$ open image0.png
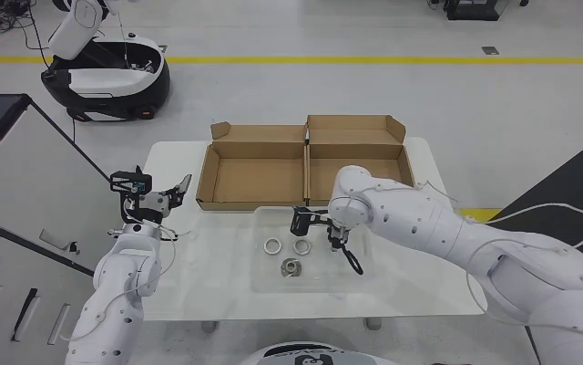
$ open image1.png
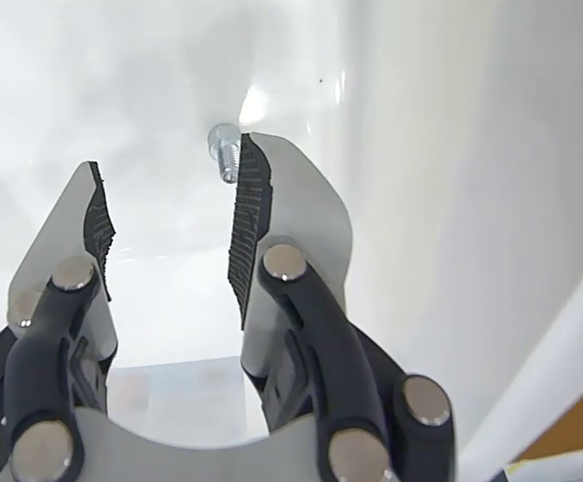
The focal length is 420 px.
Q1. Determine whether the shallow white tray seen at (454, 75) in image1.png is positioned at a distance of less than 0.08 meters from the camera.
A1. No.

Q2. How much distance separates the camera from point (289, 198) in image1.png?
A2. Somewhere near 0.098 meters.

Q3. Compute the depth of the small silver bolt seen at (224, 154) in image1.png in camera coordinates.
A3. Its depth is about 0.140 meters.

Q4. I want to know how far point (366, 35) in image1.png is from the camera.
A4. It's about 0.125 meters away.

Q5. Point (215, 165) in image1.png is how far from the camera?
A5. About 0.156 meters.

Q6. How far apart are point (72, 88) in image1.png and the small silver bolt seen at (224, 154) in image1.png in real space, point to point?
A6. Close to 0.055 meters.

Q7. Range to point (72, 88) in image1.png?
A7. Estimated at 0.120 meters.

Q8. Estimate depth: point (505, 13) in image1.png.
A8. 0.124 meters.

